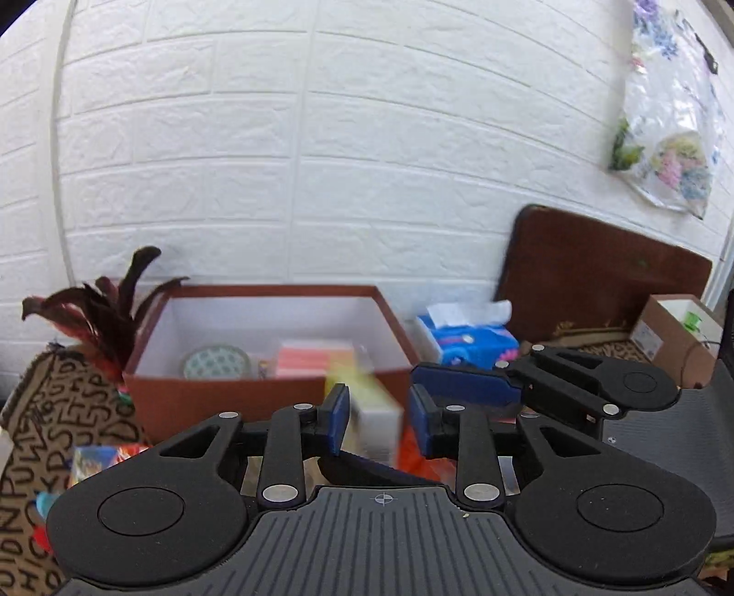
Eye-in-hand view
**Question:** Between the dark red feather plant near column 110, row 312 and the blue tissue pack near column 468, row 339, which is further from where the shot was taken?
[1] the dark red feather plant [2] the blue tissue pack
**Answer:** 2

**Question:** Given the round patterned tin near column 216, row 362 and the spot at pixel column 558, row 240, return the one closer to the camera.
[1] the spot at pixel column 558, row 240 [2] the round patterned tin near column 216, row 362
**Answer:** 2

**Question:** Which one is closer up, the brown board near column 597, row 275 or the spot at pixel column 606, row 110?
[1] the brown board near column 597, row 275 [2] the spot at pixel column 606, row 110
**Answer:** 2

